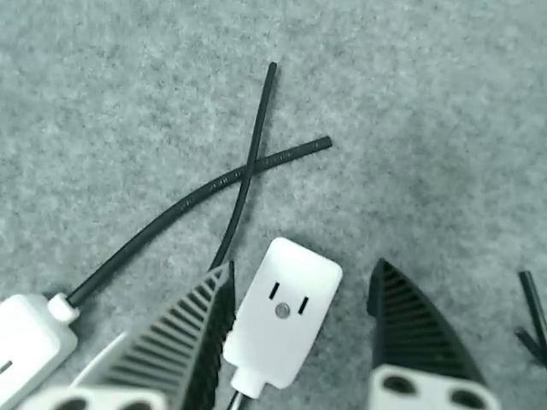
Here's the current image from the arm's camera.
Question: Tell me the depth offset from the surface at (385,377) to the surface at (380,101).
[A] 9.3 cm
[B] 19.7 cm
[C] 4.4 cm
[D] 41.8 cm
Answer: [A]

Question: If I'm looking through this camera, how far away is the surface at (12,86)?
[A] 16.5 cm
[B] 24.6 cm
Answer: [A]

Question: Please report the distance between the lens and the surface at (39,38).
[A] 10.0 cm
[B] 6.0 cm
[C] 28.2 cm
[D] 16.8 cm
Answer: [D]

Question: How far from the camera would you say the surface at (215,139) is?
[A] 16.4 cm
[B] 23.7 cm
Answer: [A]

Question: Estimate the camera's range to the surface at (447,302).
[A] 15.5 cm
[B] 30.2 cm
[C] 59.1 cm
Answer: [A]

Question: How far away does the surface at (391,114) sit from the point where this was shot?
[A] 10.1 cm
[B] 27.8 cm
[C] 46.2 cm
[D] 16.7 cm
Answer: [D]

Question: What's the 3D distance the surface at (391,114) to the surface at (385,377)?
[A] 21.7 cm
[B] 12.1 cm
Answer: [B]

Question: dist the surface at (380,101) to the surface at (39,38)?
[A] 8.7 cm
[B] 15.1 cm
Answer: [B]

